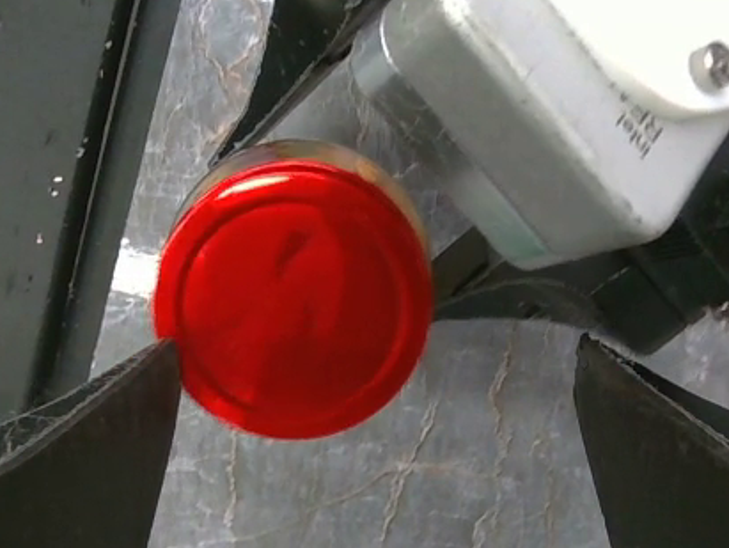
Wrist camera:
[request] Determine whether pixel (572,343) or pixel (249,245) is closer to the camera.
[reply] pixel (249,245)
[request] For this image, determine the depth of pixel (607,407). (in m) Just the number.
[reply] 0.127
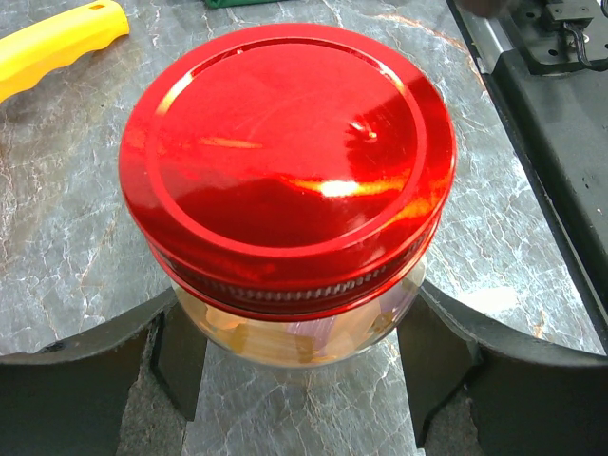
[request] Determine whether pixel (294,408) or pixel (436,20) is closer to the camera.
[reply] pixel (294,408)
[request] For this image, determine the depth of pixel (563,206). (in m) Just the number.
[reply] 0.216
